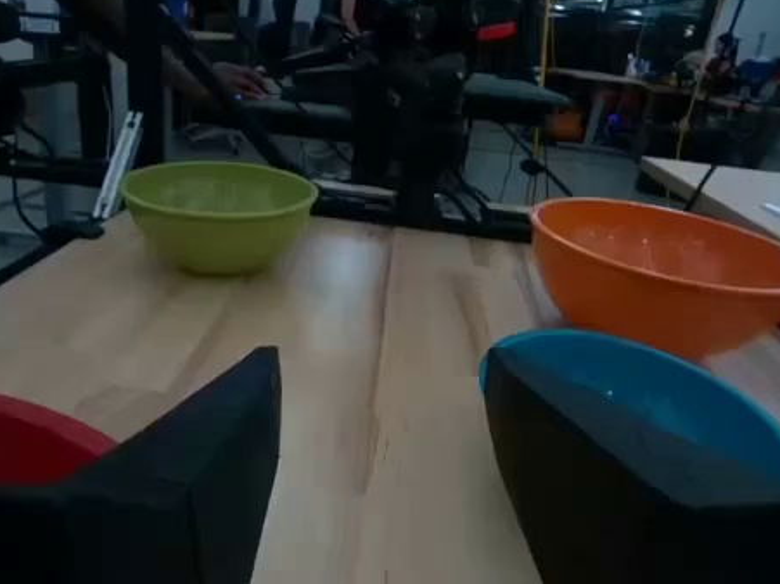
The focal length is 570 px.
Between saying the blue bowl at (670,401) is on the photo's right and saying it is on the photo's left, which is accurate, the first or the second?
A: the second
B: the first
B: the first
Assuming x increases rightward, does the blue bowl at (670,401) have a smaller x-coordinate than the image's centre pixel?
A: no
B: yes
A: no
